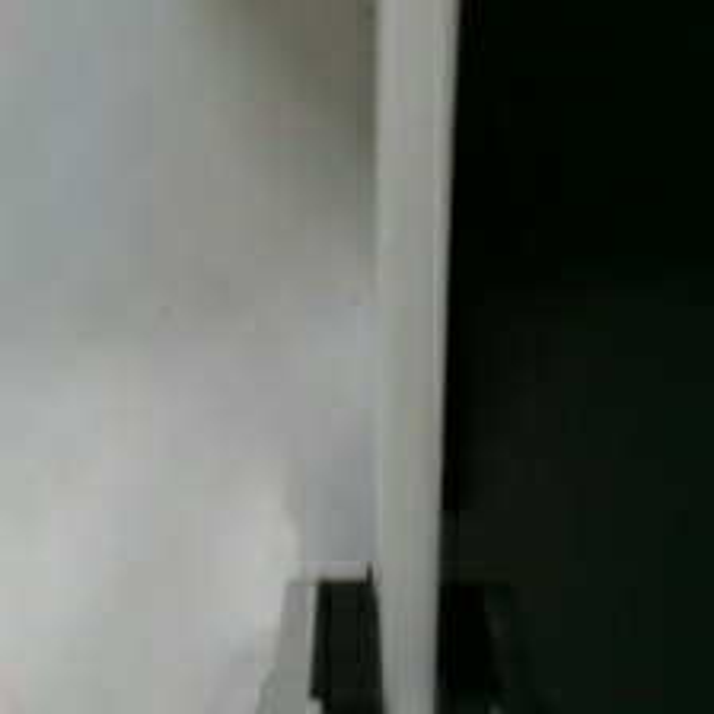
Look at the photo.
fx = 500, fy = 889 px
**Depth to the spot at pixel x=690, y=639, please. (in inches)**
The camera is separated from the spot at pixel x=690, y=639 by 4.1 inches.

**Along the viewing direction, how far away is the spot at pixel x=696, y=492? (in inches)**
Seen from the camera, the spot at pixel x=696, y=492 lies at a depth of 3.8 inches.

**Under 7 inches from the camera, the spot at pixel x=674, y=629? Yes or no?**
Yes.

**How far does the spot at pixel x=686, y=502 lie from the point of view of this shot? (in inches)**
Relative to the camera, the spot at pixel x=686, y=502 sits at a depth of 3.8 inches.

**What is the distance between the camera and the spot at pixel x=677, y=651? (in inches)**
Seen from the camera, the spot at pixel x=677, y=651 lies at a depth of 4.2 inches.

